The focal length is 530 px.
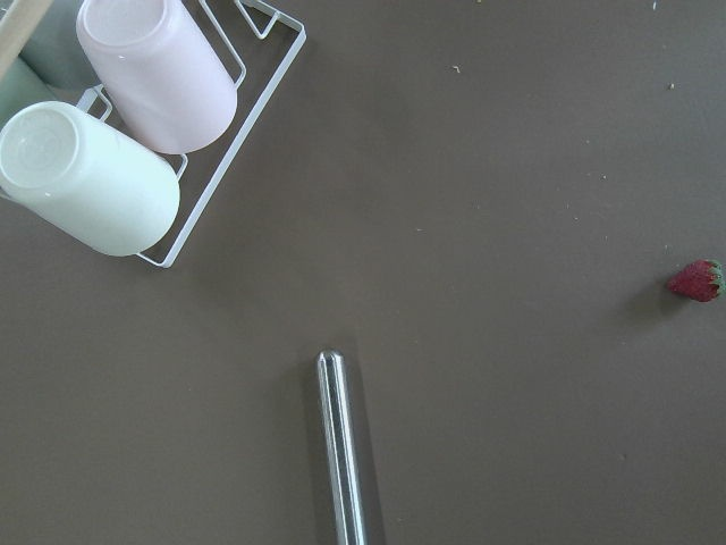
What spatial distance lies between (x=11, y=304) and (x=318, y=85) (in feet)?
1.013

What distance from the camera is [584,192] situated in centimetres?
42.6

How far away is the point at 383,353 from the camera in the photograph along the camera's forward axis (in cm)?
41.7

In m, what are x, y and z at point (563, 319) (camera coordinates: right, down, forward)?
(0.157, 0.035, 0.416)

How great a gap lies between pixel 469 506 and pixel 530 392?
0.099m

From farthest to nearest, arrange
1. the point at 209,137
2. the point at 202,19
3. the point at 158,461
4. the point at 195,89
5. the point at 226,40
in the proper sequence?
the point at 202,19 > the point at 158,461 > the point at 226,40 > the point at 209,137 > the point at 195,89

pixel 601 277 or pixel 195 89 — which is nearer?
pixel 195 89

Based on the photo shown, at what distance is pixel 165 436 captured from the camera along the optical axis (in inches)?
16.32

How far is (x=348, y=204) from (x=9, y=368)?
0.304 m

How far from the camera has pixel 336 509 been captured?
394 millimetres

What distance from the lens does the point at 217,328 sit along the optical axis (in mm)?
423

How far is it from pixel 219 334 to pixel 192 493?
12.4 cm

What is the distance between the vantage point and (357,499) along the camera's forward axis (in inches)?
15.53

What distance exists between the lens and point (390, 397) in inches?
16.29

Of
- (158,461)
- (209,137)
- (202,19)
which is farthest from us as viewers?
(202,19)

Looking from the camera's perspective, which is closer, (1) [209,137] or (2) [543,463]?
(1) [209,137]

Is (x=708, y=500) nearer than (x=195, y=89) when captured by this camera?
No

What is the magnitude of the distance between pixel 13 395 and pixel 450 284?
362 mm

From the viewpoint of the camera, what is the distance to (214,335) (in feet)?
1.385

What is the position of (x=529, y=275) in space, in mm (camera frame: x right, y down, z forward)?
(132, 0, 421)

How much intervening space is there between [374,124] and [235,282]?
0.173m

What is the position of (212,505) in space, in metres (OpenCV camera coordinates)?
(-0.117, 0.178, 0.408)

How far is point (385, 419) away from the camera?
1.352 ft
